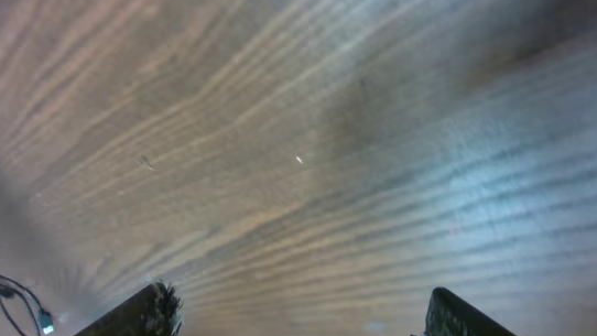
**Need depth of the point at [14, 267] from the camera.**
Roughly 51.6 centimetres from the viewpoint.

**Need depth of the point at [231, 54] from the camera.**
Roughly 15.0 centimetres from the viewpoint.

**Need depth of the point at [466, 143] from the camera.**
Roughly 12.6 centimetres from the viewpoint.

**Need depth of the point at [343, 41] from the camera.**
Roughly 12.6 centimetres from the viewpoint.

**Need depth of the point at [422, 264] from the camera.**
Roughly 16.7 centimetres from the viewpoint.

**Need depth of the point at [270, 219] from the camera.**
Roughly 19.9 centimetres from the viewpoint.

